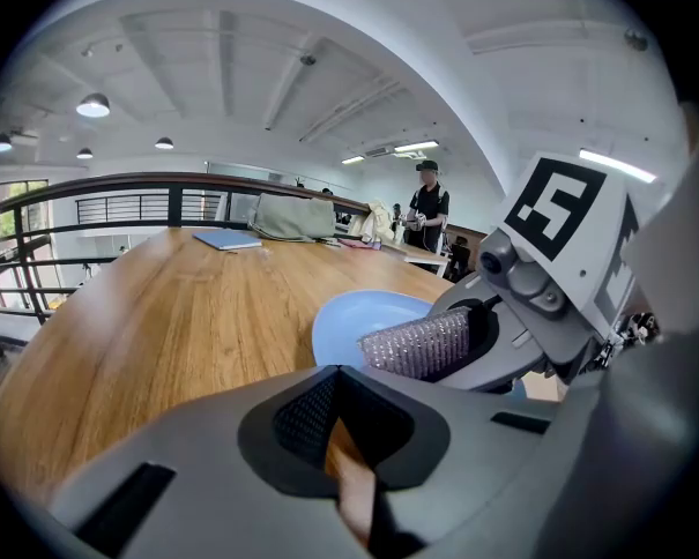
Which has the larger depth value, the surface at x=272, y=328 or the surface at x=450, y=342? Reply in plain English.
I think the surface at x=272, y=328.
Not the pixel distance, the real one: how far is the surface at x=272, y=328 from the surface at x=456, y=217 in centimeters? Reply in plain English.
About 472.0 cm apart.
Estimate the distance from the camera to the surface at x=262, y=332. (in centimeters) Reply in plain English.
It's about 17.7 cm away.
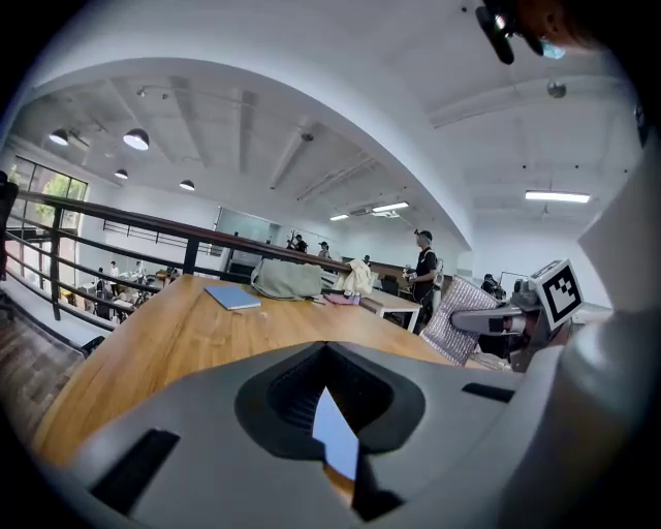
Which has the larger depth value, the surface at x=190, y=307 or the scrubber at x=454, y=320? Reply in plain English.
I think the surface at x=190, y=307.
Not the pixel distance, the real one: how far is the scrubber at x=454, y=320 from the surface at x=288, y=221 in centimeters? Reply in plain English.
About 606.0 cm apart.
Estimate the distance from the camera to the surface at x=386, y=222. (in centimeters) Reply in plain English.
It's about 509.5 cm away.
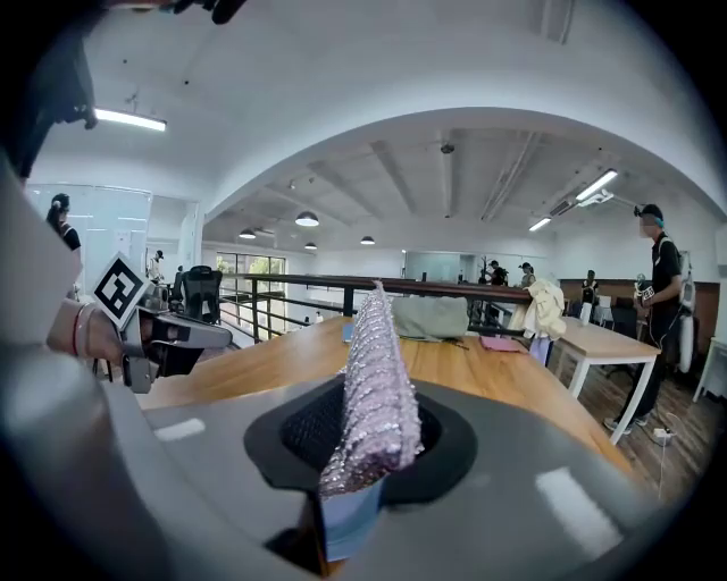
Which has the larger depth value, the surface at x=233, y=394 or the surface at x=431, y=170? Reply in plain English.
I think the surface at x=431, y=170.
Not the pixel distance, the real one: how far is the surface at x=431, y=170 from the surface at x=233, y=394 in centimeters? Reply in plain English.
About 458.3 cm apart.
Estimate the distance from the camera to the surface at x=469, y=196. (in centimeters) Reply in plain English.
It's about 388.1 cm away.
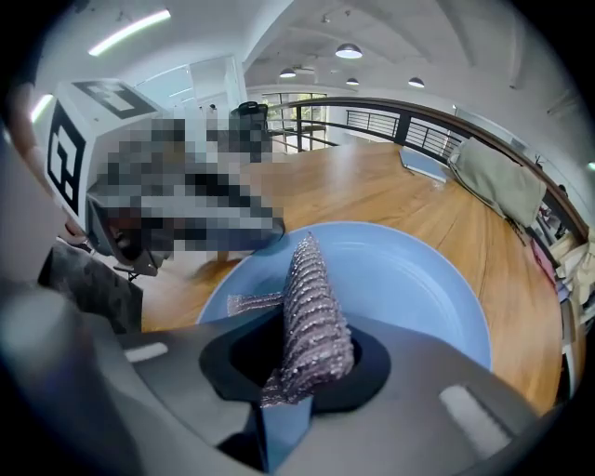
Which has the larger depth value, the surface at x=376, y=123 or the surface at x=237, y=305? Reply in plain English.
I think the surface at x=376, y=123.
Not the pixel distance, the real one: how far is the surface at x=312, y=228 from the surface at x=376, y=226 in centimeters? Reply in plain English.
About 6.7 cm apart.
Estimate the distance from the camera to the surface at x=312, y=228. (in centimeters) Reply in plain English.
It's about 13.8 cm away.
